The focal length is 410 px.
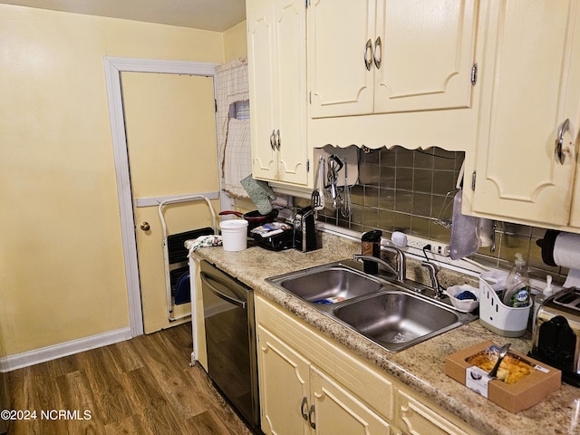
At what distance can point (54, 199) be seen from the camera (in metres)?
2.74

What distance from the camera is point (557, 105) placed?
103cm

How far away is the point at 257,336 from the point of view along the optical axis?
193 centimetres

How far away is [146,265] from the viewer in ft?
10.3

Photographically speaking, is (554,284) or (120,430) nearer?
(554,284)

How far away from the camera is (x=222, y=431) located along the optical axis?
7.14ft

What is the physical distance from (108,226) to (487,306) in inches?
99.4

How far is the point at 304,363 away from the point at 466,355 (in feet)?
2.21

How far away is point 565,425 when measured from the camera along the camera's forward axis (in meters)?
0.94

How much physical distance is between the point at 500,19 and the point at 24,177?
108 inches

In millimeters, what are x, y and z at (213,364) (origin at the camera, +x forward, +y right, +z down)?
(2439, -457, 879)

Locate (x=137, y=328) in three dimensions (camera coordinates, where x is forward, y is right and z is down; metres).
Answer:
(3.16, -1.18, 0.86)

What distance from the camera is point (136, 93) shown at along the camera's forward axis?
9.50 ft

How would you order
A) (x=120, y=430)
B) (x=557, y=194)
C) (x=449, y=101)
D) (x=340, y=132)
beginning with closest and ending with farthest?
(x=557, y=194)
(x=449, y=101)
(x=340, y=132)
(x=120, y=430)

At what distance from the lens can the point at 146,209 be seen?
3.05 meters

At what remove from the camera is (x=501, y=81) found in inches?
44.9

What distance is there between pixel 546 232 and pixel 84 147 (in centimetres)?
270

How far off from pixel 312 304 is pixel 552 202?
898 millimetres

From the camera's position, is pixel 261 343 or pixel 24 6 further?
pixel 24 6

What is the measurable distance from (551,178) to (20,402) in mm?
2918

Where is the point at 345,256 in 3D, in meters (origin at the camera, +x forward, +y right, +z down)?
(2.21, 0.30, 0.21)

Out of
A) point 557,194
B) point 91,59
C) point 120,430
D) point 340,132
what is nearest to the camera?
point 557,194
